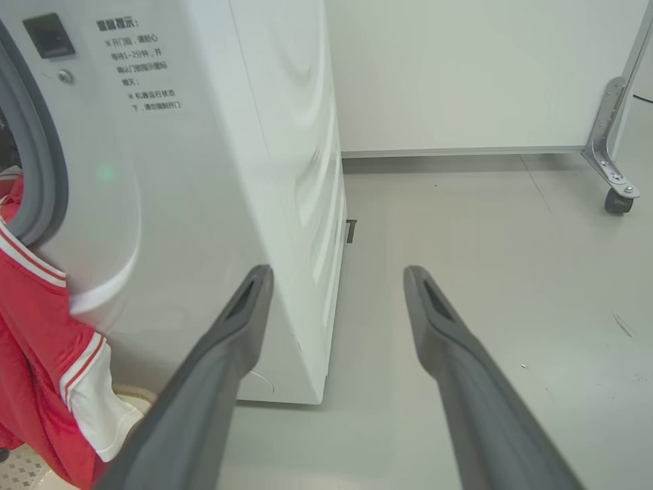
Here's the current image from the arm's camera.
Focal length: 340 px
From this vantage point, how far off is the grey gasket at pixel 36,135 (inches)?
Roughly 9.3 in from the viewpoint.
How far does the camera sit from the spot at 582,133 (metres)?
Maybe 0.826 m.
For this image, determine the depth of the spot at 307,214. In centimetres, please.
Approximately 40.6 cm.
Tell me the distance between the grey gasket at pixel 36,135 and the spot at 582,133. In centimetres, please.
roughly 103.8 cm
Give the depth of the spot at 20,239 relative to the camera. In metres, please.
Depth: 0.308 m.
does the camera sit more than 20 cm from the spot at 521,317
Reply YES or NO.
YES
